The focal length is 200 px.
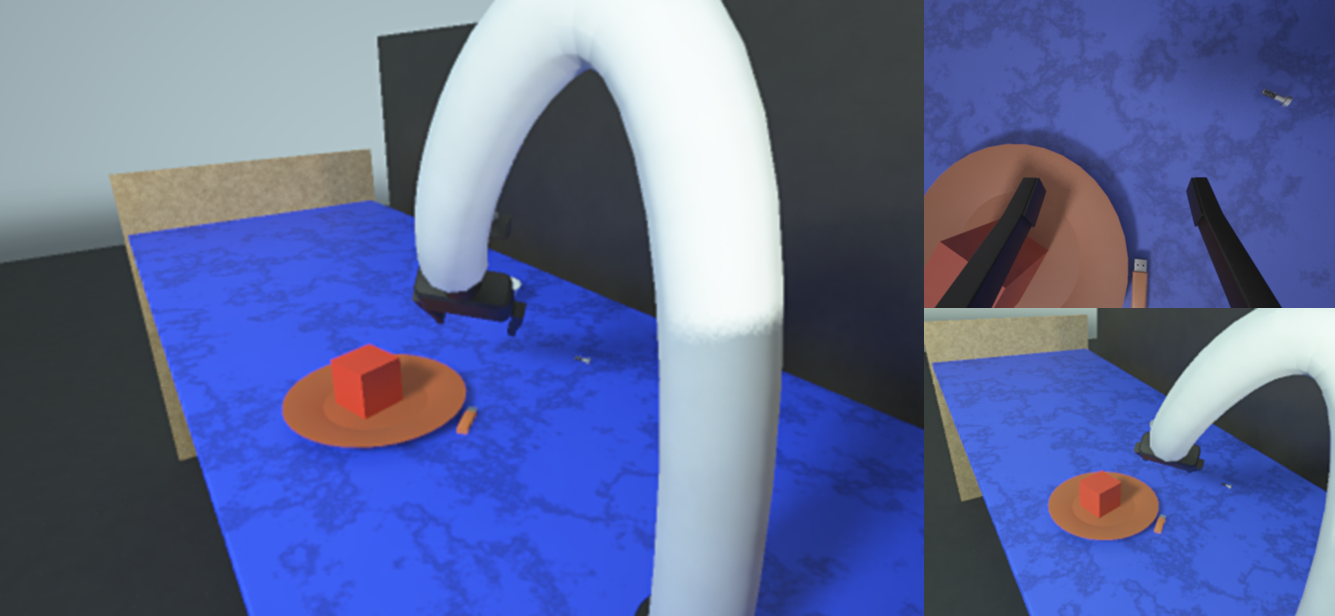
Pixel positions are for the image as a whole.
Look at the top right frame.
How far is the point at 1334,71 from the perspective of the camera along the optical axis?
0.192 m

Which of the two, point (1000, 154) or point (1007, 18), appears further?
point (1007, 18)

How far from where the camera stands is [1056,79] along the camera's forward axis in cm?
22.0

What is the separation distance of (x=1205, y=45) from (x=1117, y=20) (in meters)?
0.098

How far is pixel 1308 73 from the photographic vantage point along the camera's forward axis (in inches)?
7.66

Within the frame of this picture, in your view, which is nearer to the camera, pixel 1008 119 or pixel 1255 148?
pixel 1255 148

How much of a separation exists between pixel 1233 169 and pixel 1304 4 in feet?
0.588

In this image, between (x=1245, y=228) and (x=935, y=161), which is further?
(x=935, y=161)

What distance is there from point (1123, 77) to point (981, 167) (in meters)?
0.179

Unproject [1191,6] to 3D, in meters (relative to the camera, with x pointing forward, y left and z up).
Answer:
(0.209, -0.065, 0.155)

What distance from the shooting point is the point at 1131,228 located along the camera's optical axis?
0.671ft

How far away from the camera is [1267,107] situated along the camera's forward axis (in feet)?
0.646

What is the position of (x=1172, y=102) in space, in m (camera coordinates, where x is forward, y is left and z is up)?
(0.206, -0.045, 0.053)

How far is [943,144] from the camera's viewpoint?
230 millimetres

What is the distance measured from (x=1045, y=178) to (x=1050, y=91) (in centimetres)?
9.7

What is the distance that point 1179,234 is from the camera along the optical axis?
0.199 m

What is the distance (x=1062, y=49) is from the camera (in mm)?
221
